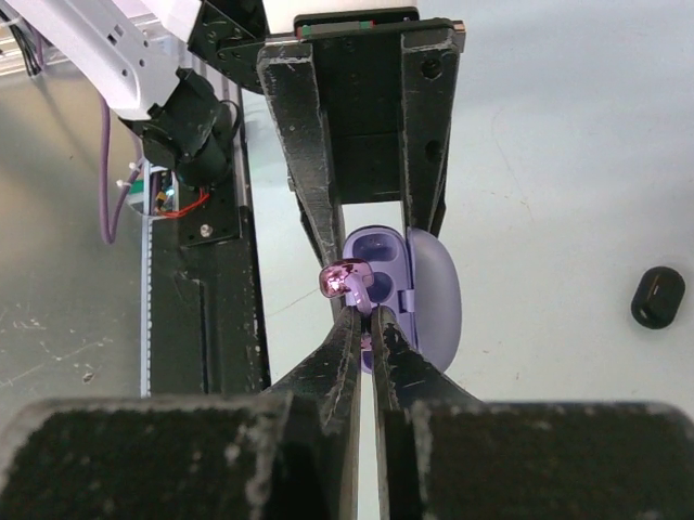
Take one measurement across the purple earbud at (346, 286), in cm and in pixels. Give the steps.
Actual size ≈ 1.6 cm
Edges: (319, 284), (367, 288)
Size in pixels = √((367 − 319)² + (288 − 284)²) = 48 px
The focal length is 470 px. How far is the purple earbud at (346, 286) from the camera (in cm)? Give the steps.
Distance = focal length × actual size / size in pixels = 470 × 1.6 / 48 = 15.7 cm
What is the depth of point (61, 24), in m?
0.36
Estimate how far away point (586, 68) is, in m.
0.59
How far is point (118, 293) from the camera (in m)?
0.53
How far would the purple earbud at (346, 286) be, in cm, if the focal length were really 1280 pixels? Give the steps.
Distance = focal length × actual size / size in pixels = 1280 × 1.6 / 48 = 42.7 cm
